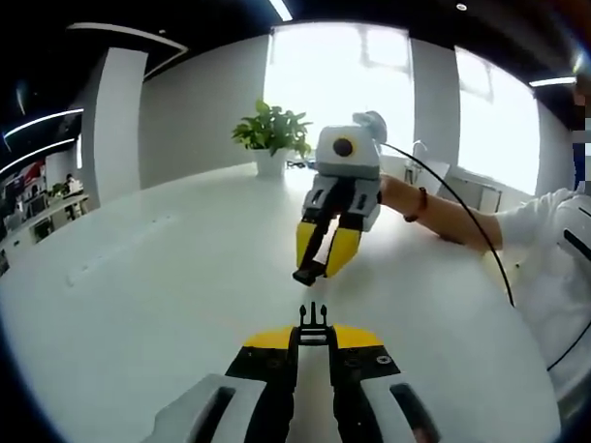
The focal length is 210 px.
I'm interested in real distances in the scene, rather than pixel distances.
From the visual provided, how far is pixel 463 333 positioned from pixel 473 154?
253.2 centimetres

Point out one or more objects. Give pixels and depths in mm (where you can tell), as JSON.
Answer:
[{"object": "white table", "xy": [163, 309], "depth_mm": 150}, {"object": "black cable", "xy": [481, 229]}, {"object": "white sleeve", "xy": [545, 230]}, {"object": "potted plant", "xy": [272, 135], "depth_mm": 815}]

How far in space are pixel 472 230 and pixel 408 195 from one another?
14.9cm

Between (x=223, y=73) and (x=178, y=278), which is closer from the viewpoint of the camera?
(x=178, y=278)

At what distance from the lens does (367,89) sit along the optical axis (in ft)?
5.886

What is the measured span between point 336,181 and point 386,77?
7.548ft

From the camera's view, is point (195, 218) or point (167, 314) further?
point (195, 218)

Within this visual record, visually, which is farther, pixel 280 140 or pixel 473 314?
pixel 280 140

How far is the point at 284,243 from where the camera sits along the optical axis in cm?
28.2

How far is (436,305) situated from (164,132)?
11.251 ft

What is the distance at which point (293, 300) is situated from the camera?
0.175 meters

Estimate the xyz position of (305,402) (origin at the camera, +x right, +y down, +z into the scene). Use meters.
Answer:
(0.004, 0.104, 0.083)

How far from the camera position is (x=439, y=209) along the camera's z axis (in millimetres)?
278

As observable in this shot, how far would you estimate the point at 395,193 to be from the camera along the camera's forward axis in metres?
0.274

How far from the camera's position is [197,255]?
24.3 cm

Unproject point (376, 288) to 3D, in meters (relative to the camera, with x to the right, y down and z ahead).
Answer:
(0.081, 0.068, 0.188)

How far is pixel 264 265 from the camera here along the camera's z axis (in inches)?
9.04

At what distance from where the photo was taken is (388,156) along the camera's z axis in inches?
66.34
